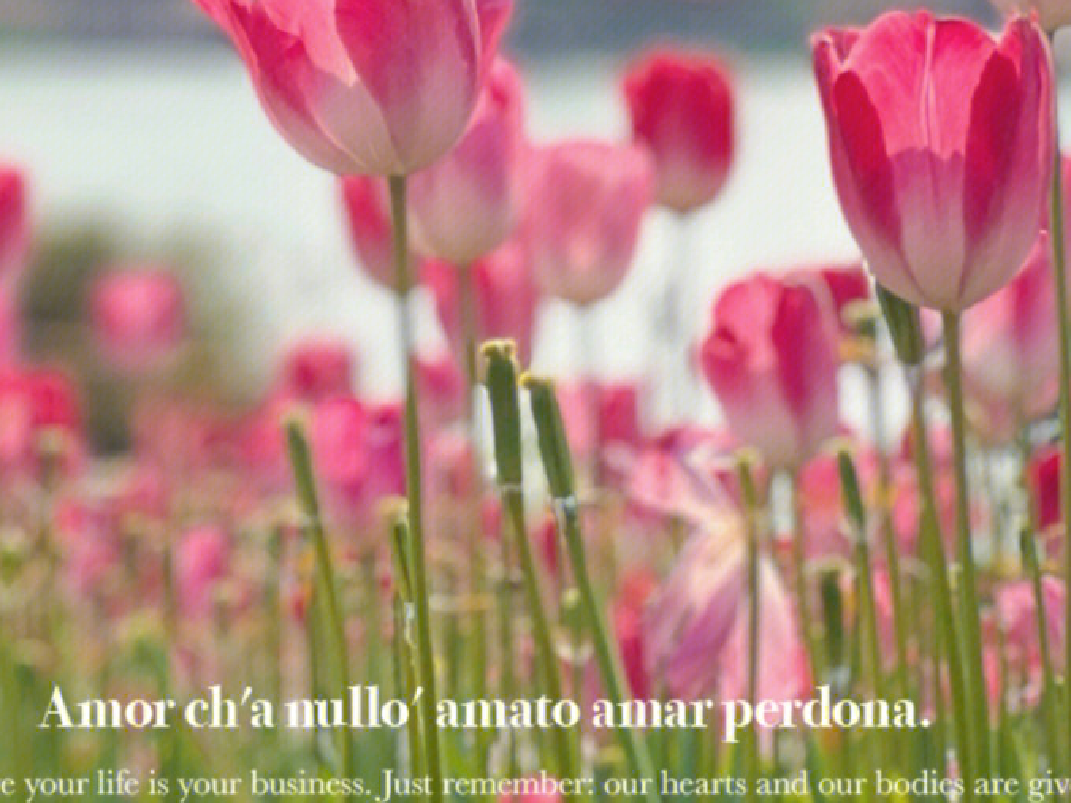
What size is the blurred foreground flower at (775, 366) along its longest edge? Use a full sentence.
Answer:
Measured along its longest side, the blurred foreground flower at (775, 366) is about 0.054 m.
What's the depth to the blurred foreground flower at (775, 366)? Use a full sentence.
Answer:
The z-distance from the camera to the blurred foreground flower at (775, 366) is 1.155 m.
